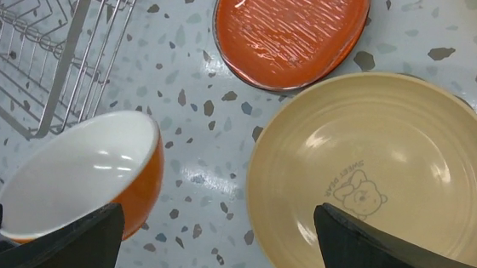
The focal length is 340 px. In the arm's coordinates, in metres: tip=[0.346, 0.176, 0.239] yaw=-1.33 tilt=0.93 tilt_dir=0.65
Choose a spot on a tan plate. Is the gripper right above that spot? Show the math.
Tan plate: pixel (382, 146)
Spot straight below the gripper: (313, 176)
Gap right in the picture ≈ 0.058 m
Gap up in the picture ≈ 0.027 m
Picture right, in the arm's axes = (cos(yaw), sin(yaw)) = (cos(-1.33), sin(-1.33)) = (0.238, -0.971)
Picture up, in the arm's axes = (-sin(yaw), cos(yaw)) = (0.971, 0.238)
Move = gap right * picture right + gap up * picture up = 0.058 * (0.238, -0.971) + 0.027 * (0.971, 0.238) = (0.040, -0.050) m
Target = tip + move = (0.346, 0.176) + (0.040, -0.050) = (0.386, 0.126) m
Distance to move = sqrt(0.040^2 + (-0.050)^2) = 0.064 m
Lined up (within 0.02 m)? 0.064 >= 0.02, so no
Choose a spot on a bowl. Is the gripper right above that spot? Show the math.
Bowl: pixel (105, 161)
Spot straight below the gripper: (313, 176)
Gap right in the picture ≈ -0.132 m
Gap up in the picture ≈ 0.016 m
Picture right, in the arm's axes = (cos(yaw), sin(yaw)) = (cos(-1.33), sin(-1.33)) = (0.238, -0.971)
Picture up, in the arm's axes = (-sin(yaw), cos(yaw)) = (0.971, 0.238)
Move = gap right * picture right + gap up * picture up = -0.132 * (0.238, -0.971) + 0.016 * (0.971, 0.238) = (-0.016, 0.132) m
Target = tip + move = (0.346, 0.176) + (-0.016, 0.132) = (0.330, 0.308) m
Distance to move = sqrt((-0.016)^2 + 0.132^2) = 0.133 m
Lined up (within 0.02 m)? 0.133 >= 0.02, so no
